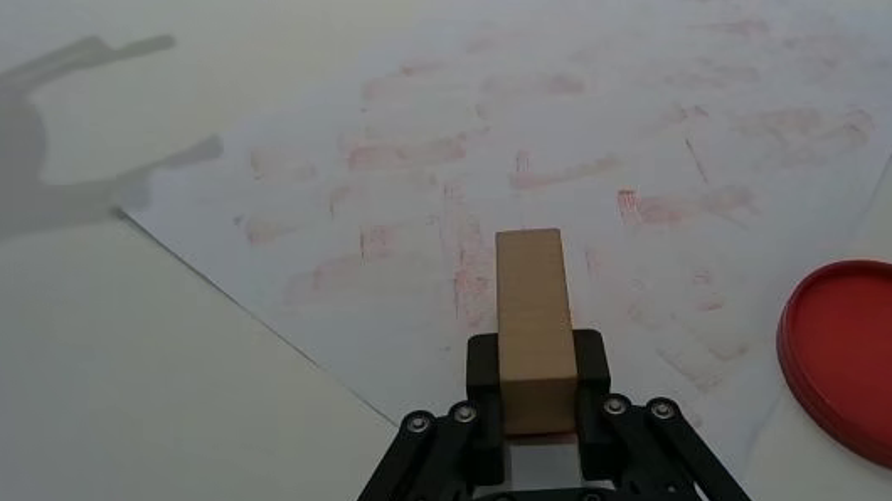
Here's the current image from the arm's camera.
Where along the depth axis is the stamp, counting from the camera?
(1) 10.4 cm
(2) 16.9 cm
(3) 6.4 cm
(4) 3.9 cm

2

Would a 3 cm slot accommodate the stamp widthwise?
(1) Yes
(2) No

1

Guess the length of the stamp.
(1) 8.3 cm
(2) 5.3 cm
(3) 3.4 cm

2

